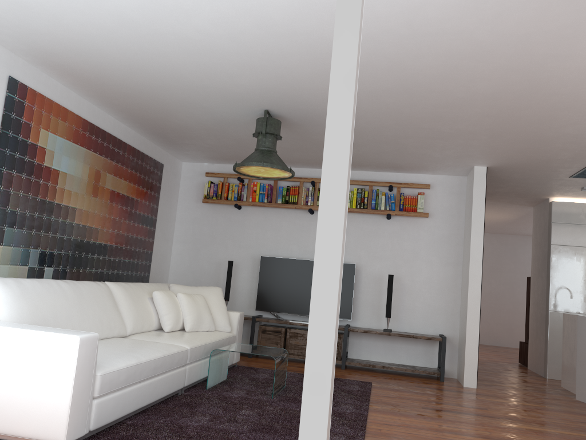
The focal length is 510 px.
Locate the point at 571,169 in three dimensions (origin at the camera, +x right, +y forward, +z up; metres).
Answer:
(3.12, 5.68, 0.57)

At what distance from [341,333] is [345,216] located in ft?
15.8

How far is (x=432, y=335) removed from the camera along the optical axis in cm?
622

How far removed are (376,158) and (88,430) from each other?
4.30 metres

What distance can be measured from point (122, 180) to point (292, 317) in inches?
107

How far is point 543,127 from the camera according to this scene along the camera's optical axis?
444 centimetres

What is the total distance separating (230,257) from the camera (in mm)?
6863

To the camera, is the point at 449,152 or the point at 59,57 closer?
the point at 59,57

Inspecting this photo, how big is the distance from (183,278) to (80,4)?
440cm

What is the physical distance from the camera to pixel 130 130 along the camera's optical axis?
18.7ft

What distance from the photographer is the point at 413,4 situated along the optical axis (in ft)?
9.01

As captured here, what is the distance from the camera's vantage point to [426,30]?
2996 millimetres

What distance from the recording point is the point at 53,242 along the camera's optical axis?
4.50 metres

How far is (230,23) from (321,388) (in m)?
2.37

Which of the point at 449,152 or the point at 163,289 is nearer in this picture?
the point at 163,289

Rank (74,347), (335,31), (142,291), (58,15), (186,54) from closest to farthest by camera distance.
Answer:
(335,31) < (74,347) < (58,15) < (186,54) < (142,291)

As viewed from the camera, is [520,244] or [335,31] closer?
[335,31]

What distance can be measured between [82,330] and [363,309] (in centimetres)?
380

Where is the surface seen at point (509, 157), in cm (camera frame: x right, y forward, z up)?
(232, 544, 67)

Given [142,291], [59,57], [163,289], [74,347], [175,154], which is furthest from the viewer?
[175,154]

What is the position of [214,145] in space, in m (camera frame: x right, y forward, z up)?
(-0.94, 6.11, 0.89)

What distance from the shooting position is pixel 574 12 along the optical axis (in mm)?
2676

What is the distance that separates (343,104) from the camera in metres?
1.70
